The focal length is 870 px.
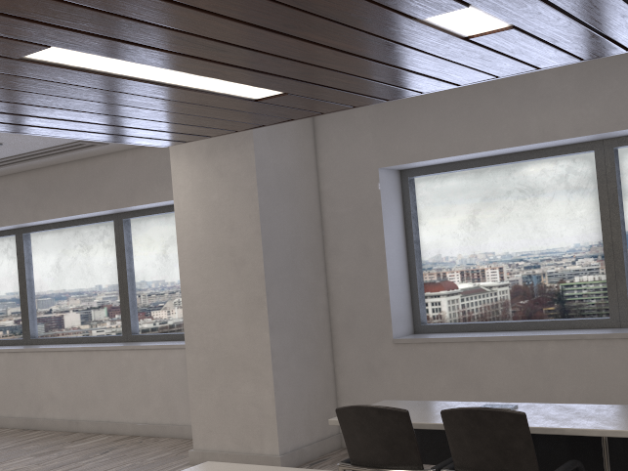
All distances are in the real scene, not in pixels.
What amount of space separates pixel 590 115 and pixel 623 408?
9.16 feet

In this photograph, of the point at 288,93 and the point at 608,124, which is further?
the point at 608,124

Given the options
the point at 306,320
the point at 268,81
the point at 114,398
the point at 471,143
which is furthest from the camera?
the point at 114,398

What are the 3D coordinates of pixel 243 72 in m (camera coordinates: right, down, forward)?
(-0.32, -0.73, 3.91)

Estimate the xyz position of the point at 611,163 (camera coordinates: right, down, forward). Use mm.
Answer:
(2231, -537, 6505)

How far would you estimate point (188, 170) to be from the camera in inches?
285

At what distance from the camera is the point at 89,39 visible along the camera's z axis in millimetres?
3173

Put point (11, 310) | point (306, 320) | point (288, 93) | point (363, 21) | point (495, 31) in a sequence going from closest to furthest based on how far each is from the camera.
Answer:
1. point (363, 21)
2. point (495, 31)
3. point (288, 93)
4. point (306, 320)
5. point (11, 310)

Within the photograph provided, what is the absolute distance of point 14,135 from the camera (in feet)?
24.7

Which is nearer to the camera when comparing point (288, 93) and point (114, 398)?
point (288, 93)

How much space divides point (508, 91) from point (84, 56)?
3.95 metres

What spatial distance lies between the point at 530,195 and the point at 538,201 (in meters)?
0.08

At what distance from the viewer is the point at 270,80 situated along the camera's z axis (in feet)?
13.5

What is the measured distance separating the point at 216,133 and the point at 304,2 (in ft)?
8.60

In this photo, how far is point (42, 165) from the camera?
9.51m

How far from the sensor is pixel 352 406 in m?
3.86

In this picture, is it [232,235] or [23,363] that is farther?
[23,363]

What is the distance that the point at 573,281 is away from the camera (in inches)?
265

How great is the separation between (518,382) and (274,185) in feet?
8.04

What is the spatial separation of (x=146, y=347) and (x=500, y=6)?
6.37 m

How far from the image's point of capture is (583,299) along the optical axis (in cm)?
669

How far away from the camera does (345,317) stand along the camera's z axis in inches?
292

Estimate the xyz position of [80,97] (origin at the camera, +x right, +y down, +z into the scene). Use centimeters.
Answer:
(-111, -66, 413)
